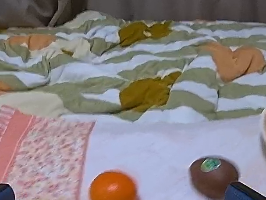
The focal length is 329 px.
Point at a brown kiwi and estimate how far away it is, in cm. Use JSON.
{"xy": [214, 177], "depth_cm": 36.9}
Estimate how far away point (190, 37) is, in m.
1.206
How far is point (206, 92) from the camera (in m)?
0.868
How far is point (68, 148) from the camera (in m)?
0.485
